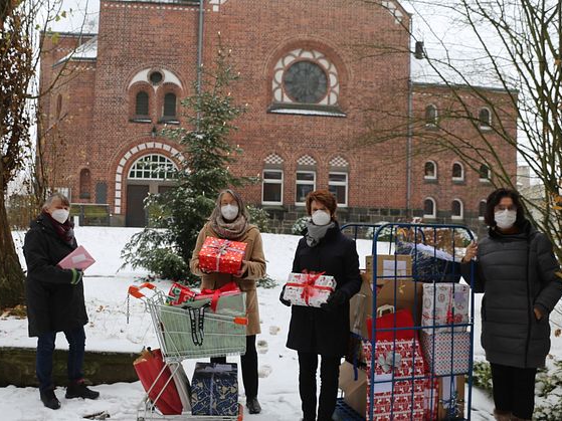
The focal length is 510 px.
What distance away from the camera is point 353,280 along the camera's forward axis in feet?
13.1

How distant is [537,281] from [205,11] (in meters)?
21.5

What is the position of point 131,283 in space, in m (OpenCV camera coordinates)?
(-3.17, 1.55, 10.51)

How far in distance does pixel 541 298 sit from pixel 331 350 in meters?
1.57

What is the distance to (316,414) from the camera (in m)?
4.33

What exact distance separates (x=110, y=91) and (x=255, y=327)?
1946 centimetres

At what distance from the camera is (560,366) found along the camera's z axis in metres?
5.79

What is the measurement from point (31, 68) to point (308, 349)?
17.1 ft

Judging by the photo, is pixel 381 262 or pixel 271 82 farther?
pixel 271 82

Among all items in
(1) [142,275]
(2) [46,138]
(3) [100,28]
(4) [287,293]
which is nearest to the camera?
(4) [287,293]

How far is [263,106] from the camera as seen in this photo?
22.8 meters

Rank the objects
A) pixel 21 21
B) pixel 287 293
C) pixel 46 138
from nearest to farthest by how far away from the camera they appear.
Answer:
1. pixel 287 293
2. pixel 21 21
3. pixel 46 138

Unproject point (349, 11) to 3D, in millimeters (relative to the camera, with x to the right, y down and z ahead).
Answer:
(3163, -9259, 23753)

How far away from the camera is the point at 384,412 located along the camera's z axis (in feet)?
13.2

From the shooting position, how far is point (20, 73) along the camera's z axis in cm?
636

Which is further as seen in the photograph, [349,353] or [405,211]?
[405,211]

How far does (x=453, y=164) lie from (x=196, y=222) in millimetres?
18437

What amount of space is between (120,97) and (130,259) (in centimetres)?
1254

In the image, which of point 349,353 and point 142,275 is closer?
point 349,353

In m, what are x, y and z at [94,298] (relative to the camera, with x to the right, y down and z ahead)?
(-3.32, 1.57, 8.79)

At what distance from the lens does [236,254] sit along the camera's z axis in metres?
4.22

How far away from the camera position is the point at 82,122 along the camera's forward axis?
71.6 ft

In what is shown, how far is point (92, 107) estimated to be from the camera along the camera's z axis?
2183 centimetres
